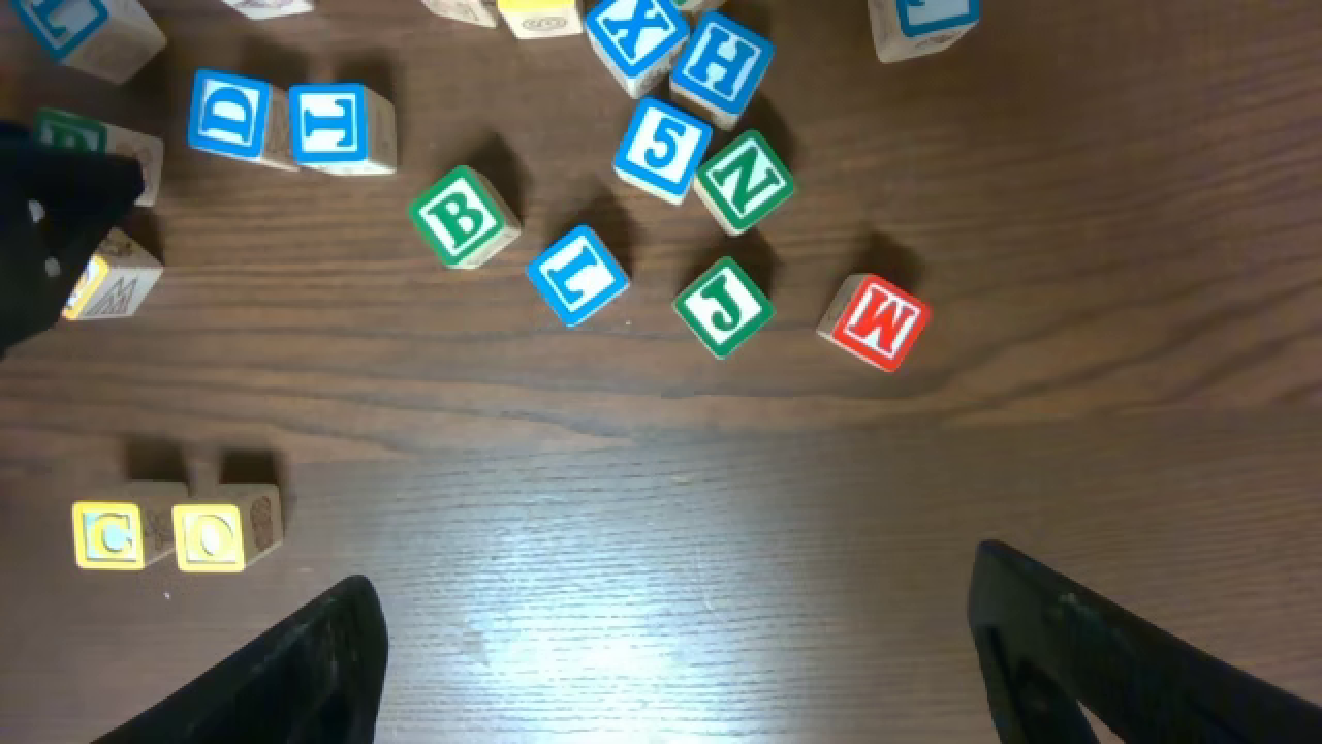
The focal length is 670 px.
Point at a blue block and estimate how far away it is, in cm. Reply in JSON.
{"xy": [581, 280], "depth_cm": 26.7}
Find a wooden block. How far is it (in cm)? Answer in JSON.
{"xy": [98, 34], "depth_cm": 26.2}
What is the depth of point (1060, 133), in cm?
28.3
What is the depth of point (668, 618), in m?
0.316
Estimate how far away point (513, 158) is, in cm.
29.1
